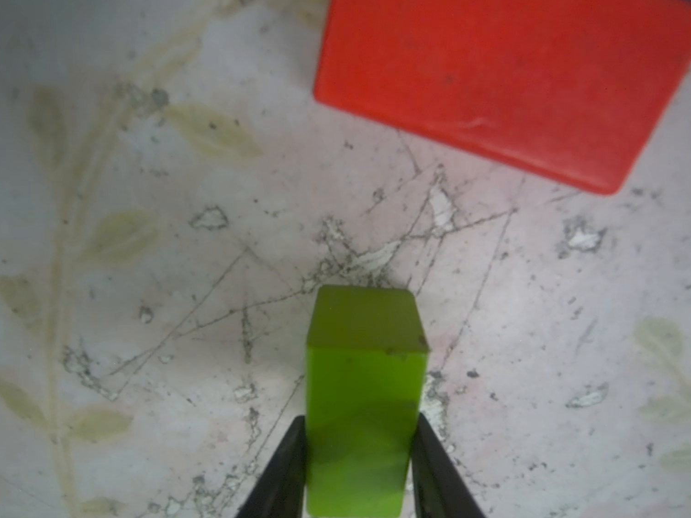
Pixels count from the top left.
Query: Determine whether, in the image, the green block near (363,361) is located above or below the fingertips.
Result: Above
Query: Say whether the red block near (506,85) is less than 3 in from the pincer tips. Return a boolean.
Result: False
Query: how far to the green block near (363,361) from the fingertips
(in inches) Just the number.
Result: 1.4
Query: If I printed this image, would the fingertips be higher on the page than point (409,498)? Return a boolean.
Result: True
